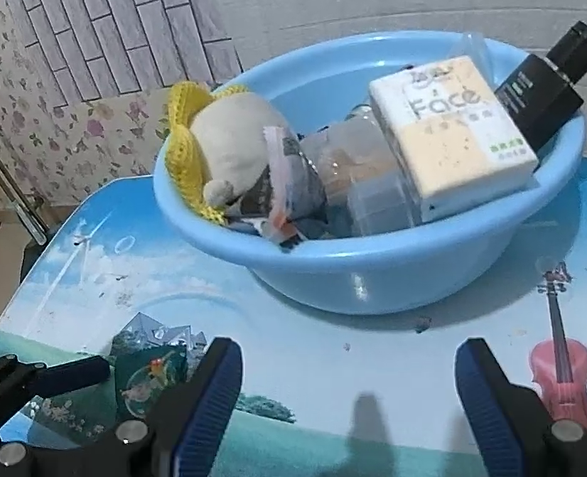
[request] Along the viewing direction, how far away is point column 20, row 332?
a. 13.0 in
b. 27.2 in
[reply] a. 13.0 in
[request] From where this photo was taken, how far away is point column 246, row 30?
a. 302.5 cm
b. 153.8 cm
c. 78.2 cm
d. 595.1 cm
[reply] c. 78.2 cm
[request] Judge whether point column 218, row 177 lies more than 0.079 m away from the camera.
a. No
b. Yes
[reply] b. Yes
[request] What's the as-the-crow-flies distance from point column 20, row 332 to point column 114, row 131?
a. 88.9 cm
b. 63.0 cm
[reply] a. 88.9 cm
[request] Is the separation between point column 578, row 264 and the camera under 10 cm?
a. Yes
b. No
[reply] b. No
